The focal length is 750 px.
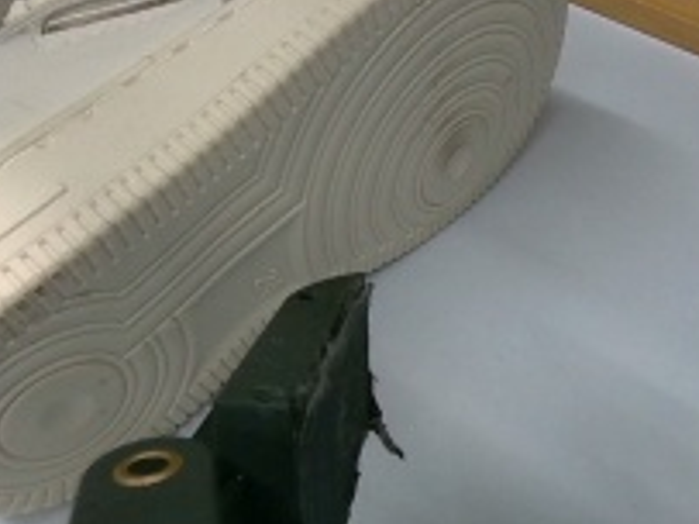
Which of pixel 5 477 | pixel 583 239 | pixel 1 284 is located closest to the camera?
pixel 1 284

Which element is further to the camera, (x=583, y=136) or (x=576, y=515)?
(x=583, y=136)

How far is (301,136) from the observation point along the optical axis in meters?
0.132

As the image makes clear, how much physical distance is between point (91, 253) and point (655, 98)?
16.6 cm

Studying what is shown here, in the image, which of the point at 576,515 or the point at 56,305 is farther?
the point at 576,515

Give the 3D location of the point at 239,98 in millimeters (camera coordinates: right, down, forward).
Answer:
(-16, -25, 122)

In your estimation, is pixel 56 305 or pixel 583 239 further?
pixel 583 239

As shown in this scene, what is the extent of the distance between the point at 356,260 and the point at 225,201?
4.4cm

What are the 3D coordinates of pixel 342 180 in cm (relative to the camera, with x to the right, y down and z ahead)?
(-0.1, -1.5, 14.6)

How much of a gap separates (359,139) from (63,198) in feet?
0.169

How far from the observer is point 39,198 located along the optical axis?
116 mm

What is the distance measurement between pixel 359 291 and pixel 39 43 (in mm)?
76

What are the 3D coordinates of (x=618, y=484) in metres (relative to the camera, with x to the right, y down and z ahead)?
(0.053, 0.044, 0.141)

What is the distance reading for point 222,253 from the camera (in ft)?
0.443

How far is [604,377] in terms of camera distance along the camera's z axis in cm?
15.6

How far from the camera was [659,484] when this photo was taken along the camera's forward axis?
0.140m

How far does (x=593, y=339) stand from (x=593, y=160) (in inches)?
2.29

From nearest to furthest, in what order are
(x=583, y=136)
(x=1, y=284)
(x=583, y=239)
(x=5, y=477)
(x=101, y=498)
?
1. (x=101, y=498)
2. (x=1, y=284)
3. (x=5, y=477)
4. (x=583, y=239)
5. (x=583, y=136)

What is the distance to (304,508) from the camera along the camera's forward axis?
0.236 feet

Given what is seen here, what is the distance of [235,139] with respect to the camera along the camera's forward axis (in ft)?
0.402

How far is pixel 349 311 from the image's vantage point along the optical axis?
0.091m

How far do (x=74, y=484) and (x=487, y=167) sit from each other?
11.2 centimetres

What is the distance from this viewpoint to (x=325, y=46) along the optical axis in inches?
4.89
